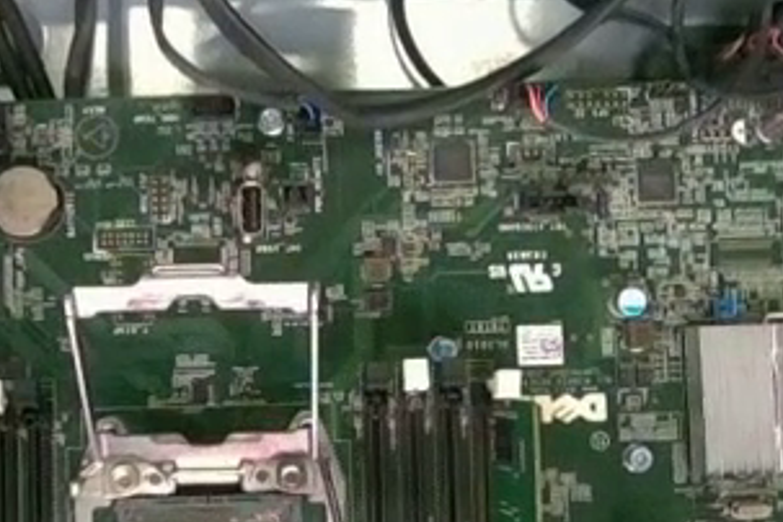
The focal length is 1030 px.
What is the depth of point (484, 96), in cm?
29.5
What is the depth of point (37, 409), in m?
0.283
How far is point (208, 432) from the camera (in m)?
0.290
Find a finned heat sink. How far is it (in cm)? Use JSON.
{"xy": [776, 401], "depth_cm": 27.8}
